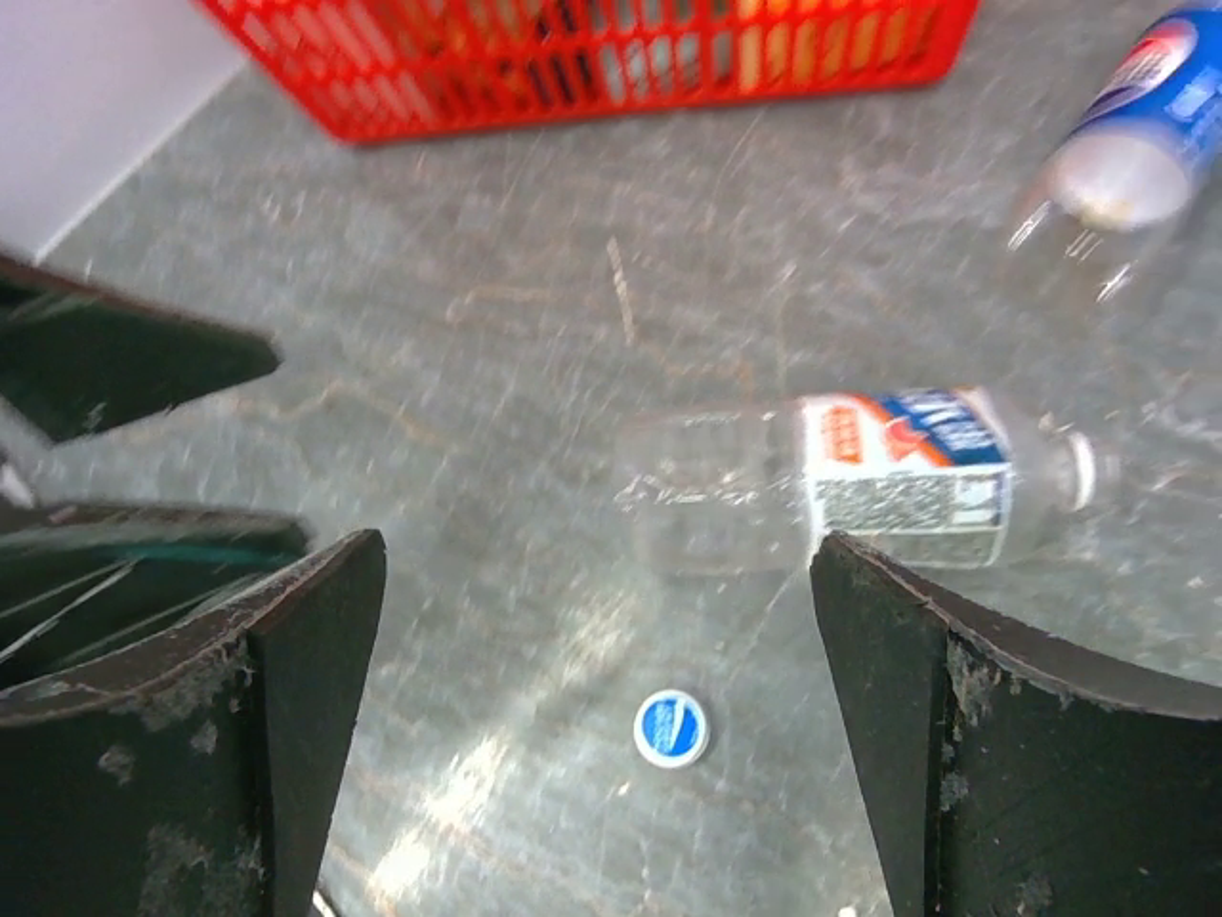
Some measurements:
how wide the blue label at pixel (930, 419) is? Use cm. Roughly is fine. 4 cm.
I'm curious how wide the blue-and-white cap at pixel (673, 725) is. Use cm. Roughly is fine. 3 cm.
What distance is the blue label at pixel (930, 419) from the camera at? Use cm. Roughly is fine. 28 cm.
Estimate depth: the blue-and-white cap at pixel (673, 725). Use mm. 310 mm.
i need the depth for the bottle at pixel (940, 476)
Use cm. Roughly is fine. 27 cm.
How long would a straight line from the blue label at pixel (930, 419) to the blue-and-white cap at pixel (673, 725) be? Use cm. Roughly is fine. 16 cm.
